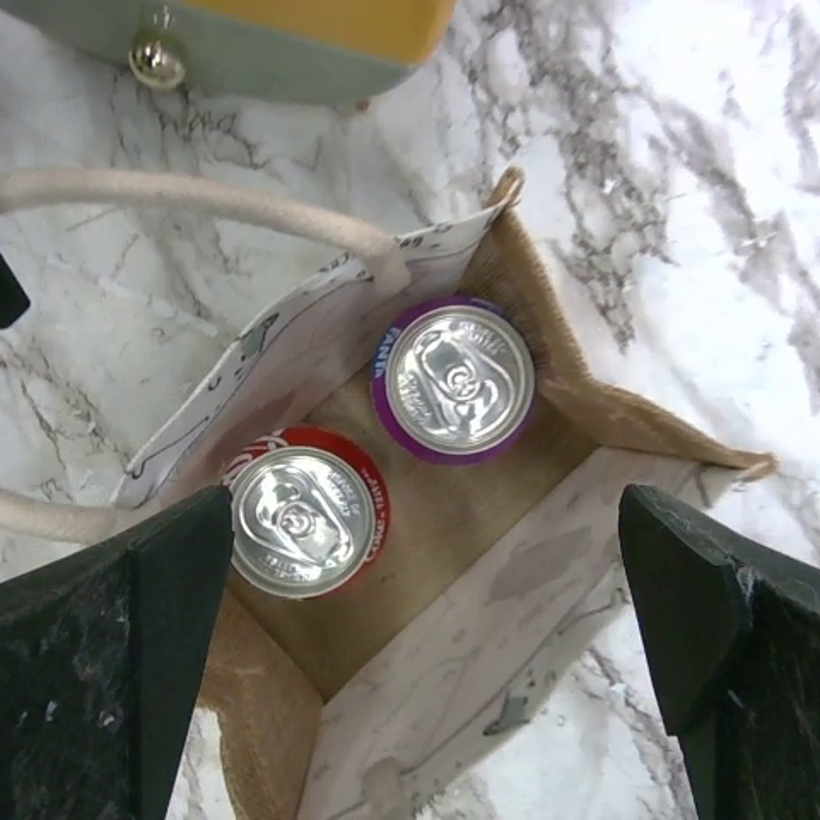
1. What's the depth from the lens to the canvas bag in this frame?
12.5 inches.
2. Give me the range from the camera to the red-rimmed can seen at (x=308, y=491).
9.3 inches.
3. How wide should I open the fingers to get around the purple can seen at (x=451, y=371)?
2.3 inches.
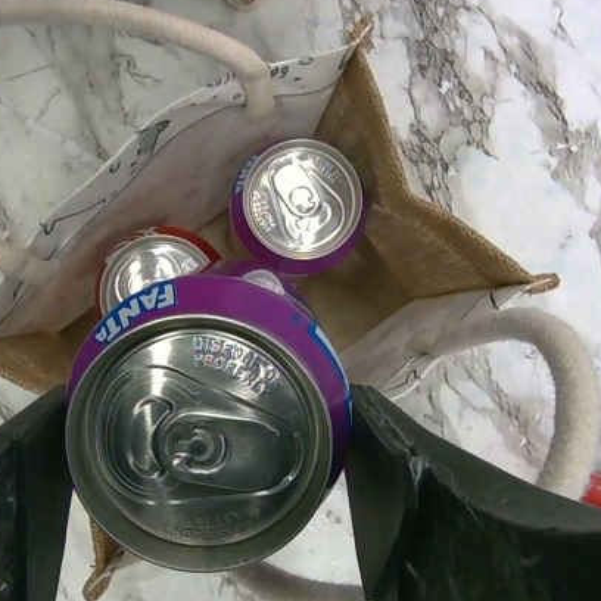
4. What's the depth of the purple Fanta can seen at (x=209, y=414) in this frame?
4.5 inches.
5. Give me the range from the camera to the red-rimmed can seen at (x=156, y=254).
10.1 inches.
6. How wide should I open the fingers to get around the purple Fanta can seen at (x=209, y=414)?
2.3 inches.
